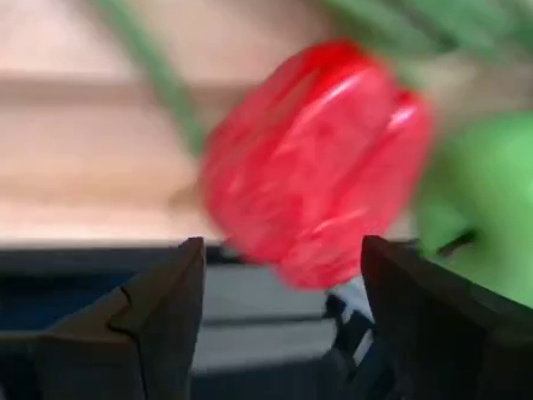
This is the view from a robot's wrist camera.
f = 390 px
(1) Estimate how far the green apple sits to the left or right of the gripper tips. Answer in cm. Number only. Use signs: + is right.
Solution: 8.3
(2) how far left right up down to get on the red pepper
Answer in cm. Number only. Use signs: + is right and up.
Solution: [0.9, 2.1]
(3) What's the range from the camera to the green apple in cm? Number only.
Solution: 13.5
